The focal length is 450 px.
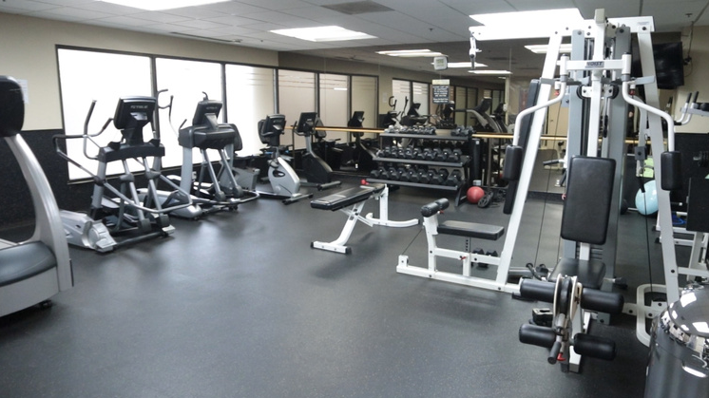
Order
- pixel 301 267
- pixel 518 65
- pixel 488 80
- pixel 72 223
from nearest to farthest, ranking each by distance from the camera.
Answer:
pixel 301 267 → pixel 72 223 → pixel 518 65 → pixel 488 80

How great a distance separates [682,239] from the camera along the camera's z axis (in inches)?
169

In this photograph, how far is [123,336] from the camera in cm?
293

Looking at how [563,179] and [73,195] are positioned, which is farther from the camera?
[73,195]

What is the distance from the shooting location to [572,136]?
2.84 meters

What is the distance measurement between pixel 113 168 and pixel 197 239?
2688mm

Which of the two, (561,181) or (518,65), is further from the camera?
(518,65)

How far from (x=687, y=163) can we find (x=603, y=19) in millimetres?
4196

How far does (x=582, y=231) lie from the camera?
2298mm

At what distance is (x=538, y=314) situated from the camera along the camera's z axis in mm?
2403

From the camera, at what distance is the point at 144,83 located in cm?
703

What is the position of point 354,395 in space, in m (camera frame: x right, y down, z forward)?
(0.01, 0.94, 2.23)

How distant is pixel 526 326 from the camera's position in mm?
1973

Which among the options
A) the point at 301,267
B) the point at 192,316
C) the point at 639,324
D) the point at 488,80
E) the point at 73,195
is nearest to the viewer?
the point at 639,324

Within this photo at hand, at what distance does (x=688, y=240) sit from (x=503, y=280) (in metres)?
2.42

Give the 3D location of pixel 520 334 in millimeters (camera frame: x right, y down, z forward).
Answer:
(729, 592, 1925)

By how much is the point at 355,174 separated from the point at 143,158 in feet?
12.5

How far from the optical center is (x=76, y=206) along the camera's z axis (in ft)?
20.3

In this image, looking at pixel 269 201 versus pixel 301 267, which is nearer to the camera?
pixel 301 267

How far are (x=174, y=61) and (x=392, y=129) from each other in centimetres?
365

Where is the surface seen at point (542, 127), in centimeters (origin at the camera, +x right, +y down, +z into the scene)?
(121, -46, 276)

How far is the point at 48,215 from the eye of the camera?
338 cm

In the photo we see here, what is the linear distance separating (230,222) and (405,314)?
3.14 m
